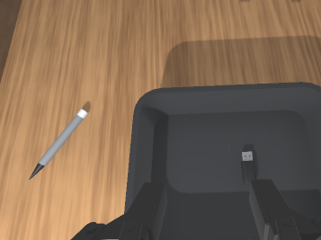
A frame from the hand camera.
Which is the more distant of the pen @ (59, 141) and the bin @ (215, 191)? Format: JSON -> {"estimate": "pen"}
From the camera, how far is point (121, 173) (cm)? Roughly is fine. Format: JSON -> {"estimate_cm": 28}
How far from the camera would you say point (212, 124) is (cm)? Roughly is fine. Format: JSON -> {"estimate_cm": 27}
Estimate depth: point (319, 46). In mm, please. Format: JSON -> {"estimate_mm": 283}
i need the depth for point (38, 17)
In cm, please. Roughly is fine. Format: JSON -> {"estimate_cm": 43}
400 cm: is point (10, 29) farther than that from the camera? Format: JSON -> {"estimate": false}
